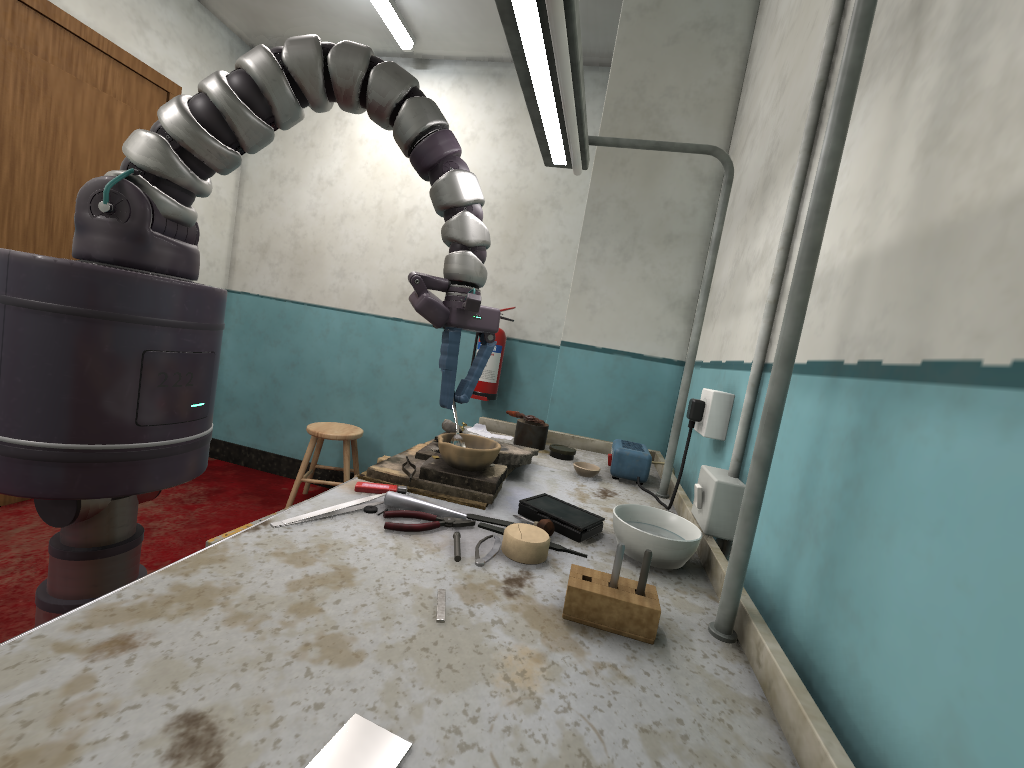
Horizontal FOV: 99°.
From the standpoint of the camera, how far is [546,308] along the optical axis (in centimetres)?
238.5

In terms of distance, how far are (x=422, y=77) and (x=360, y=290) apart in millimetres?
1239

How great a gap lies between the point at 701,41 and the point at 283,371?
2.626 metres

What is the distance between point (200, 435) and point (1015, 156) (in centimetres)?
102.4

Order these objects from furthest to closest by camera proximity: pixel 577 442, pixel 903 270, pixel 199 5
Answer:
1. pixel 199 5
2. pixel 577 442
3. pixel 903 270

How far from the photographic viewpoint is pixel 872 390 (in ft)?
1.262

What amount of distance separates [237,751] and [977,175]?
24.14 inches

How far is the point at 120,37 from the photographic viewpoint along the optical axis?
2.001 meters

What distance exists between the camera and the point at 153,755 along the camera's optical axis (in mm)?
246

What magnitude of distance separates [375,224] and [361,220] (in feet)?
0.308

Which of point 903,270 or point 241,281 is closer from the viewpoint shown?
point 903,270

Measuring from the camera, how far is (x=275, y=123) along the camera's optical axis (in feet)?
2.370

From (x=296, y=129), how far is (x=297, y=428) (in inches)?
71.33

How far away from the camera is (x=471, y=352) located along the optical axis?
2.484 meters

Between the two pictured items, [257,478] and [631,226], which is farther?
[257,478]

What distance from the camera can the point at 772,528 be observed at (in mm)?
526

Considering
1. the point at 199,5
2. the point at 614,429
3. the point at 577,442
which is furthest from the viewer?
the point at 199,5

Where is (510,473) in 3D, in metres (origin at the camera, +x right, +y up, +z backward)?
(-0.003, -0.184, -0.904)

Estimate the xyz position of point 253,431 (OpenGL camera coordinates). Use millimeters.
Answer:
(-1655, -304, -2808)

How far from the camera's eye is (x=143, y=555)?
172.7cm

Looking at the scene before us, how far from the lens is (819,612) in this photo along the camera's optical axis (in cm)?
40.0

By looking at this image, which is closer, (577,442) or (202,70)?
(577,442)

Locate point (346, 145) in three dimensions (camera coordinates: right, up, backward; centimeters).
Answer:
(-97.2, 140.1, -257.7)
